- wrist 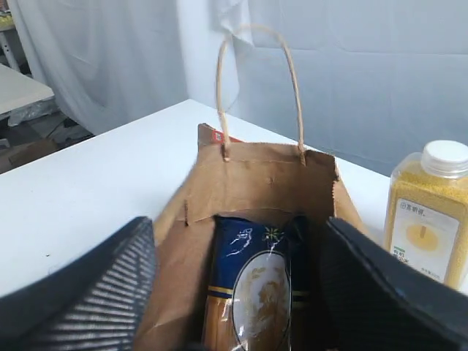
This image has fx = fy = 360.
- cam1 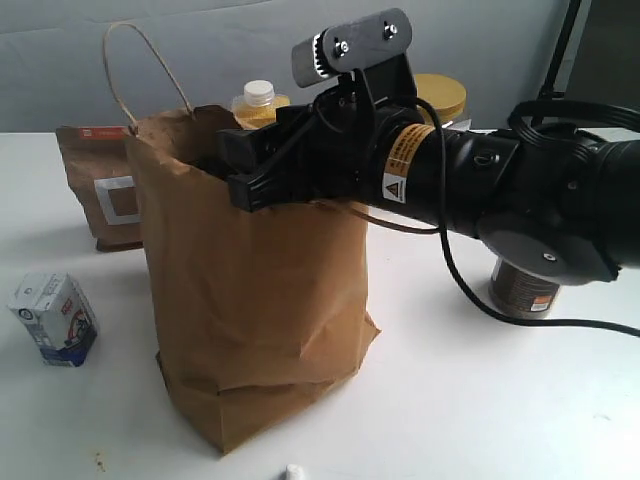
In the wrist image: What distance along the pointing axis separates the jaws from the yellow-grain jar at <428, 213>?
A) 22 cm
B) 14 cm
A
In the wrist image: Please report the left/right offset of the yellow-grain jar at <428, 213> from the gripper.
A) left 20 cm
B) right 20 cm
B
